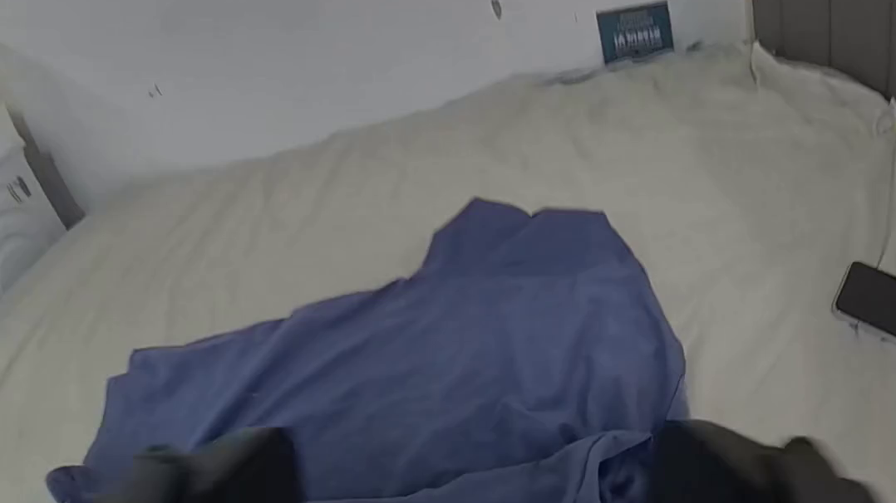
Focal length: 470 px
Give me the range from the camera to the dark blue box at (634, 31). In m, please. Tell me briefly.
I'd say 1.027 meters.
